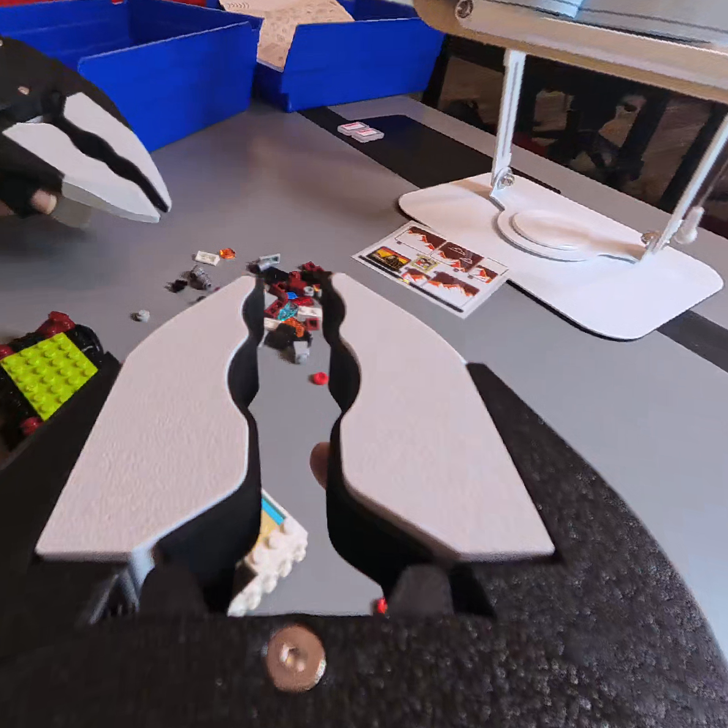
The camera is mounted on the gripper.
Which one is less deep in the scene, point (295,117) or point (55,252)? point (55,252)
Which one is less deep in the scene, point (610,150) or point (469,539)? point (469,539)
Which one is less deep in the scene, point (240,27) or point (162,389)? point (162,389)
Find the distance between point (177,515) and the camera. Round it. 0.07 m
